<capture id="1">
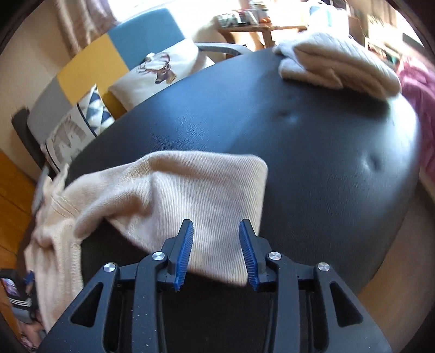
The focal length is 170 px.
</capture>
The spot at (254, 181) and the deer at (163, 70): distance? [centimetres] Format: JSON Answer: {"answer_cm": 75.0}
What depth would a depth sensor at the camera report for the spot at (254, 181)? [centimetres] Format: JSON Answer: {"answer_cm": 15.2}
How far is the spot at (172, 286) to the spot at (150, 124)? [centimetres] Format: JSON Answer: {"answer_cm": 30.1}
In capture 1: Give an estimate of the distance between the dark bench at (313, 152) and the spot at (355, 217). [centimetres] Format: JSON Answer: {"answer_cm": 8.8}
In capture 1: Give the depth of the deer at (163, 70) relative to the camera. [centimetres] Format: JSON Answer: {"answer_cm": 62.8}
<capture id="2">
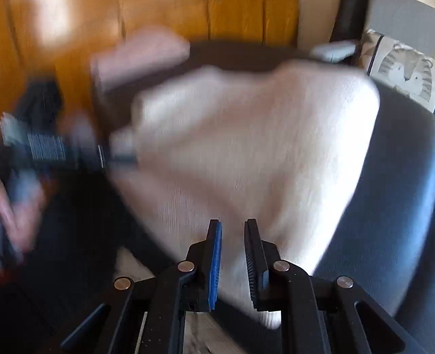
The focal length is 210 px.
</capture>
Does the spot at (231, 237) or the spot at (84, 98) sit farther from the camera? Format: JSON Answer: {"answer": "spot at (84, 98)"}
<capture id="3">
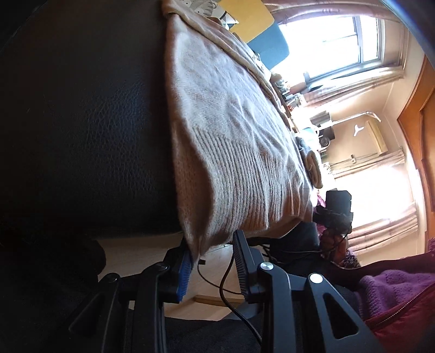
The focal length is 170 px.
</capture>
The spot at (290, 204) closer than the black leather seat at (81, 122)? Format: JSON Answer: {"answer": false}
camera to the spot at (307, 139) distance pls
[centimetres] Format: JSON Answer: {"answer_cm": 208.5}
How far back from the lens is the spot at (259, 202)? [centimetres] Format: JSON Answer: {"answer_cm": 14.7}
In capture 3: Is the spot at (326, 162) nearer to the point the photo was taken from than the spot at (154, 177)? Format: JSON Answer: {"answer": false}
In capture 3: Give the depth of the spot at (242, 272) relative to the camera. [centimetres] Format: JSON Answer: {"answer_cm": 8.1}
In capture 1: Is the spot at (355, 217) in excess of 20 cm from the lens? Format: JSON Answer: {"answer": false}
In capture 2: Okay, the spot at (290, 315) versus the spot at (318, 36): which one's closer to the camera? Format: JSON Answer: {"answer": "spot at (290, 315)"}
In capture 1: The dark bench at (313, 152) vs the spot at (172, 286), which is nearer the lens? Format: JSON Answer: {"answer": "spot at (172, 286)"}
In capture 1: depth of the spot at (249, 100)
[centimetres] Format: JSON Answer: {"answer_cm": 25.0}
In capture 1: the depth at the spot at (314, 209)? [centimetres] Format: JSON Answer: {"answer_cm": 13.6}
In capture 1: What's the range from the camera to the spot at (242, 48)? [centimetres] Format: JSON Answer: {"answer_cm": 48.9}
